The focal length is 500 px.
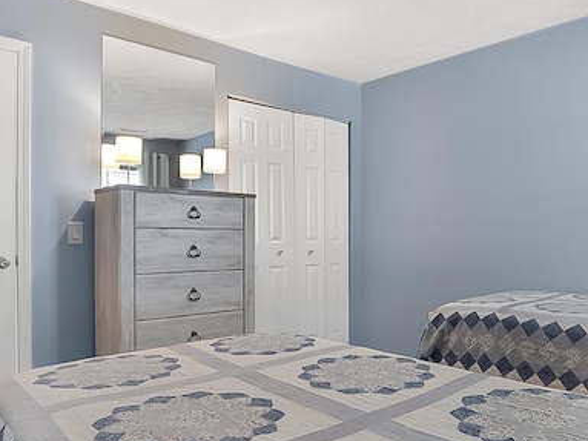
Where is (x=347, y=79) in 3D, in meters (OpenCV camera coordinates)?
(0.50, -1.28, 4.63)

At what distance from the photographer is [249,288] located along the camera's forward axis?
3.25m

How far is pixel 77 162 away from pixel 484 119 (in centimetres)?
283

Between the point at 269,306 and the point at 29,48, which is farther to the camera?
the point at 269,306

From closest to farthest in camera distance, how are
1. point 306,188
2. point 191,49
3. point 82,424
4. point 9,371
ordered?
1. point 82,424
2. point 9,371
3. point 191,49
4. point 306,188

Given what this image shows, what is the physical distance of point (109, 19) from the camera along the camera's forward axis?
3313 mm

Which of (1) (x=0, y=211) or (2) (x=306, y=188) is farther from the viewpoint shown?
(2) (x=306, y=188)

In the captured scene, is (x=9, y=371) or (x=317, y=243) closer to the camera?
(x=9, y=371)

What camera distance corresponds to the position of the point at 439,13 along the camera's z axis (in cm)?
321

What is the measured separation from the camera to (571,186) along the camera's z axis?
3.24 meters

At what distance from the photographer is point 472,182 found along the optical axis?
12.5 ft

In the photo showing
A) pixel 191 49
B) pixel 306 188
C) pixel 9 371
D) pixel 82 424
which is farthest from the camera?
pixel 306 188

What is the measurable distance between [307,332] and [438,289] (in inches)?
45.6

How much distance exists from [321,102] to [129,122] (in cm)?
173

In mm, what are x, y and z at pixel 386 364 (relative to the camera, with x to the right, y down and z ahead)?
(279, 435, 1476)

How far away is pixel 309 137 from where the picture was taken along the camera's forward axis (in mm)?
4363

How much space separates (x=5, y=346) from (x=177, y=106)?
180cm

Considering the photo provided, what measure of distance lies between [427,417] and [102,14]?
3149mm

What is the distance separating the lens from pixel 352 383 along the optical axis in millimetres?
1303

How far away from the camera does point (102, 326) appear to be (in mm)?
3026

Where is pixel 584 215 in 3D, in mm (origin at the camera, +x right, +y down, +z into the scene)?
(1922, -32, 3169)

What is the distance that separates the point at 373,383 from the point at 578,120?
2.79m

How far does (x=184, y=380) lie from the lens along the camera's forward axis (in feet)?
4.52
